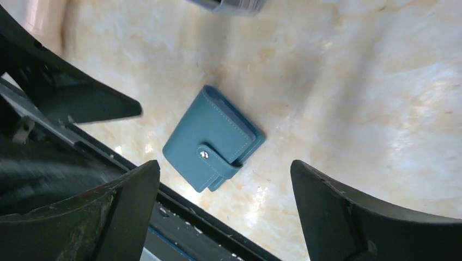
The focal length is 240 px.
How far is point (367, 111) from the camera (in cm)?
18.0
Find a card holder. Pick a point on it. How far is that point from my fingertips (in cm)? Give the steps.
Where the fingertips would meet: pixel (224, 164), depth ~ 14.9 cm
Card holder: pixel (216, 138), depth ~ 23.6 cm
Ahead = object depth - fingertip depth = 23.6 - 14.9 = 8.7 cm
Right of the fingertips ~ -1.1 cm
Down from the fingertips ~ -1.4 cm
Total distance = sqrt(ahead**2 + right**2 + down**2) = sqrt(8.7**2 + (-1.1)**2 + (-1.4)**2) = 8.9 cm
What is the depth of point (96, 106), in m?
0.187
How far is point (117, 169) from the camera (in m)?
0.375
